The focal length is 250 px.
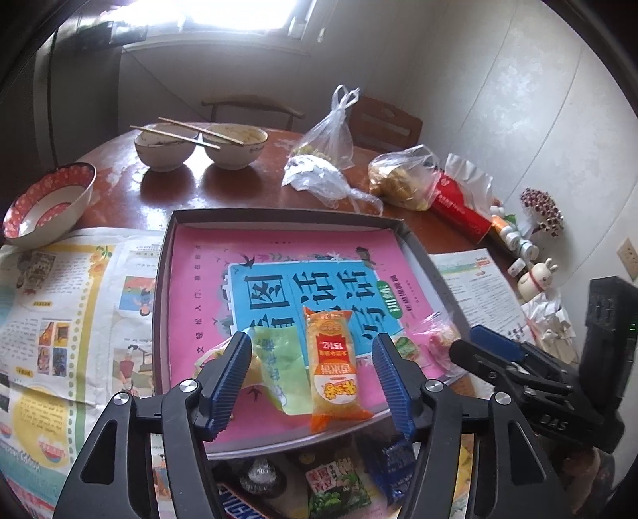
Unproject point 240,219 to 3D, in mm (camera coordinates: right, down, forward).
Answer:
(-83, -60, 263)

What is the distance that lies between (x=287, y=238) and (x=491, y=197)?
48.6 centimetres

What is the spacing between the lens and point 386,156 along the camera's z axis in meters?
0.464

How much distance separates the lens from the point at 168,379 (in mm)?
148

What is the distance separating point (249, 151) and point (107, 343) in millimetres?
331

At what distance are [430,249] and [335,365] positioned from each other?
31.1 cm

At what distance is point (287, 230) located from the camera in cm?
29.3

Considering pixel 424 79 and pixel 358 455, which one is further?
pixel 424 79

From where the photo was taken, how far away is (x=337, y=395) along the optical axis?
16.0 cm

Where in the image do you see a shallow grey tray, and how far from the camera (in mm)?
(279, 218), 280 mm

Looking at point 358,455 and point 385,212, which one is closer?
point 358,455

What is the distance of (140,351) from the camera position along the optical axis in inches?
6.42

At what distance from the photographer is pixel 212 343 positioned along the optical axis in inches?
7.21

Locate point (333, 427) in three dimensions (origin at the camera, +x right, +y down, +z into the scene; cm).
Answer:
(1.3, 10.9, 15.0)

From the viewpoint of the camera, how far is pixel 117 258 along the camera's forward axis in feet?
0.675

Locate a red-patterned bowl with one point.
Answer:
[48,204]

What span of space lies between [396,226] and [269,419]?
298 millimetres

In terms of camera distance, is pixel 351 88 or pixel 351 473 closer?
pixel 351 473

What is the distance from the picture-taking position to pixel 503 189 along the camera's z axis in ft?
2.390

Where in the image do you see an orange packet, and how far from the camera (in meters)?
(333, 367), 0.176 meters

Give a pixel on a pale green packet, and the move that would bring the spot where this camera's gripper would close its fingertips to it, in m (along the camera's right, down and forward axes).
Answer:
[281,367], offset (-0.026, 0.041, 0.057)
